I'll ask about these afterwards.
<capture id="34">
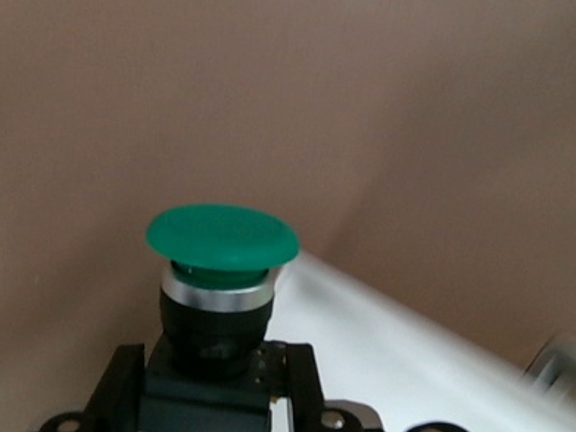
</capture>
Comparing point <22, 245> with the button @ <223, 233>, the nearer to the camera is the button @ <223, 233>.
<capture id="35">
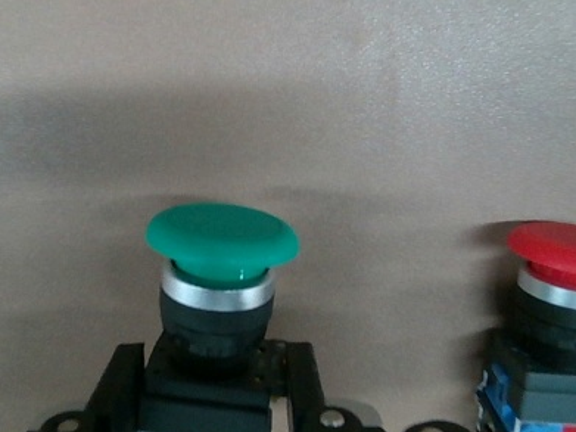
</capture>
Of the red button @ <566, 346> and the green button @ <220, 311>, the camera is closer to the green button.
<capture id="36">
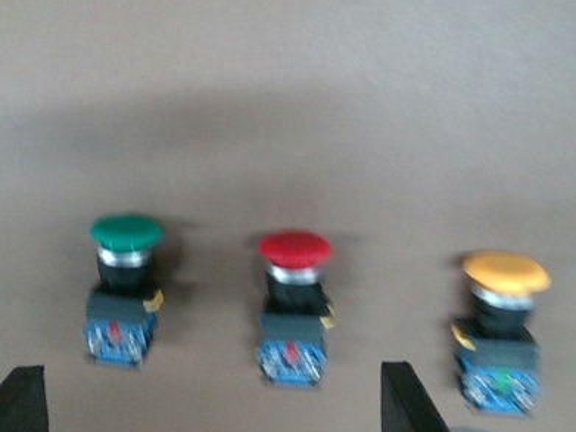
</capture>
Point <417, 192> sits 12.3 inches from the camera.
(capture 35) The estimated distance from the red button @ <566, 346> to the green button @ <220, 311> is 4.1 inches.
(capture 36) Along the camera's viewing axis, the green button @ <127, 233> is 11.9 inches out.
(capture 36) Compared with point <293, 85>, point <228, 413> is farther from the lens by 1.8 inches.
